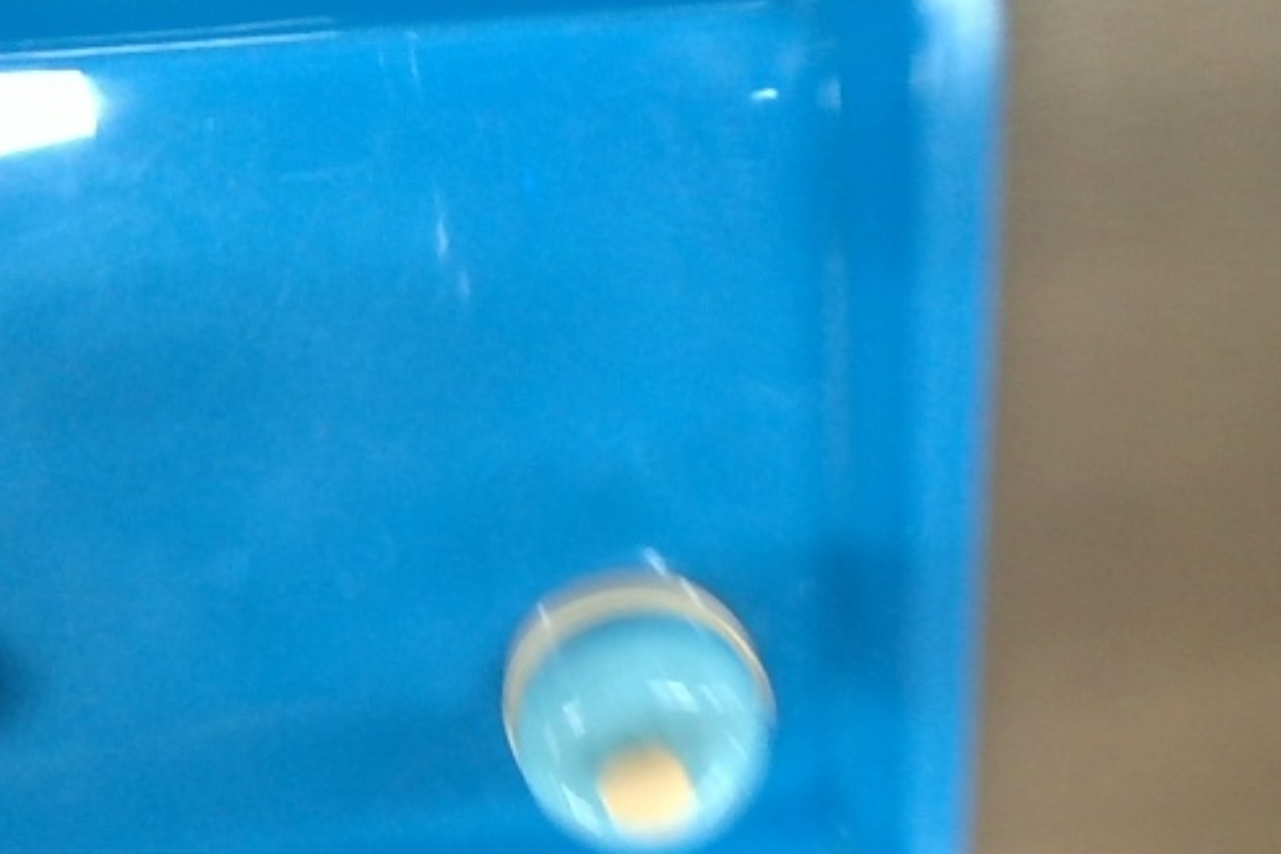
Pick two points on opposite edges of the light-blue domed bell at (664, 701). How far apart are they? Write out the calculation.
Actual span ≈ 6.2 cm
Edges: (516, 765), (762, 660)
Span in the image = √((762 − 516)² + (765 − 660)²) = 267 px
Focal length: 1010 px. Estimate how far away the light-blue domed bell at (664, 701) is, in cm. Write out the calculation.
Distance = focal length × actual span ÷ span in the image = 1010 × 6.2 ÷ 267 = 23.5 cm
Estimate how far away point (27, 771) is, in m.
0.250
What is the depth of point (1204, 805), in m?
0.296
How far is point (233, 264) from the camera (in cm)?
21.1
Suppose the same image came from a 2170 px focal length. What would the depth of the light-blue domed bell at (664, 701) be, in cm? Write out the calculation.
Distance = focal length × actual span ÷ span in the image = 2170 × 6.2 ÷ 267 = 50.4 cm
